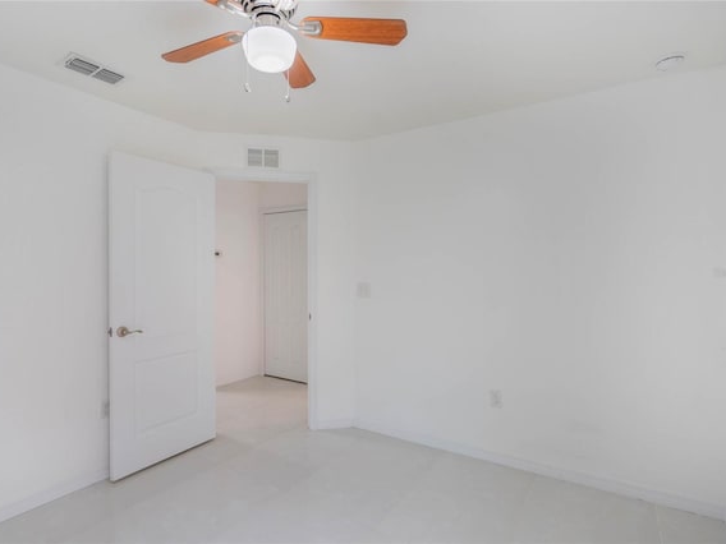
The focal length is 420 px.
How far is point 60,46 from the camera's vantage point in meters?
1.95

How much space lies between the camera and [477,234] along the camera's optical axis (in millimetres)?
2951

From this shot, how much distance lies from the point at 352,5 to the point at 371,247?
77.1 inches

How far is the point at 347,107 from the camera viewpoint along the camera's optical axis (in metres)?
2.75

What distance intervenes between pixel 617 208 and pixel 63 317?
10.9 ft

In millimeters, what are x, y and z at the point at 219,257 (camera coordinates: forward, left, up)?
(4576, 1606, 165)

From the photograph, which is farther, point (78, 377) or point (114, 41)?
point (78, 377)

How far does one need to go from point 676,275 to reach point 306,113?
2446mm

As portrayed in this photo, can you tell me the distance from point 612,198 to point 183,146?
293 centimetres

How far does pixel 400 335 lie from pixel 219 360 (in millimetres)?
2292

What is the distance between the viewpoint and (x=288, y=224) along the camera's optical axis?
15.8 feet

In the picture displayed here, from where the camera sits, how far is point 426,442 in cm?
316

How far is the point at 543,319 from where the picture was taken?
8.94ft

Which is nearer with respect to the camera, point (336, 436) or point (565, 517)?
point (565, 517)

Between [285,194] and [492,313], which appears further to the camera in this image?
[285,194]

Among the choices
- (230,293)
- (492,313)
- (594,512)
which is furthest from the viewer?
(230,293)

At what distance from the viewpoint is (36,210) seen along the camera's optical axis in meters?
2.26

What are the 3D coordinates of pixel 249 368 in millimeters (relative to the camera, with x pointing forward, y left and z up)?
(4921, 1356, -1152)

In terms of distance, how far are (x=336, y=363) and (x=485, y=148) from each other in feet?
6.65

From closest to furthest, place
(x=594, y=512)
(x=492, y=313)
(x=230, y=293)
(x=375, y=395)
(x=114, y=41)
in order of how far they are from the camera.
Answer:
(x=114, y=41), (x=594, y=512), (x=492, y=313), (x=375, y=395), (x=230, y=293)

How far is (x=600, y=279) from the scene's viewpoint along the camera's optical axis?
255cm

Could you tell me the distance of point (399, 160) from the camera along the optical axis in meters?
3.28

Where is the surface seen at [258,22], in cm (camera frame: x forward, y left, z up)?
(146, 37, 89)
